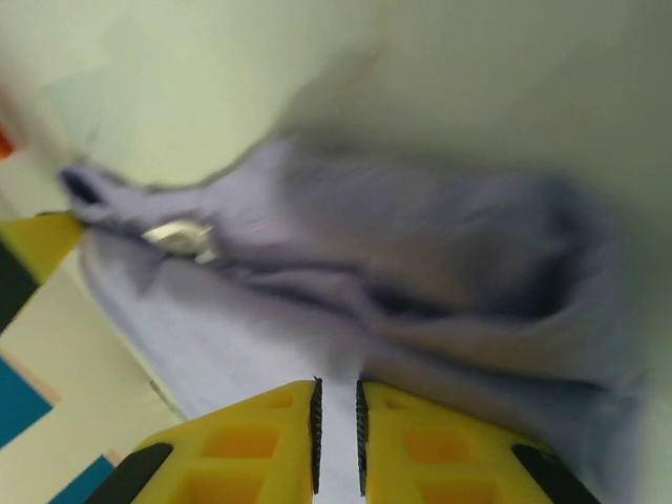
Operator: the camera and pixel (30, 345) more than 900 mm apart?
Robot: no
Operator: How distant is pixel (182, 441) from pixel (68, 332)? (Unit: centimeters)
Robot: 70 cm
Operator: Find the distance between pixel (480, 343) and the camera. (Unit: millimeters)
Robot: 71 mm or so.
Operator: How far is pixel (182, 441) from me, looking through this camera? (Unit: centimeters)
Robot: It's 6 cm away.
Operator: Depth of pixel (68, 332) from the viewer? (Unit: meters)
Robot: Approximately 0.64 m.
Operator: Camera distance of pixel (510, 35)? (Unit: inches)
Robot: Estimated at 2 in.
